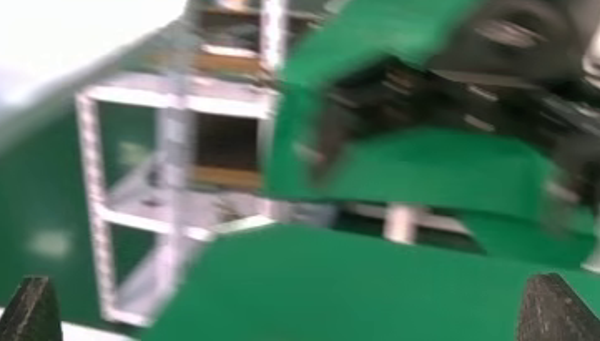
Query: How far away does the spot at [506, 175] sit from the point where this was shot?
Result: 5 feet
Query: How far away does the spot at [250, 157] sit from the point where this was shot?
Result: 6 feet
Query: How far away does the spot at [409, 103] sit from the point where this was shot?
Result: 1 foot
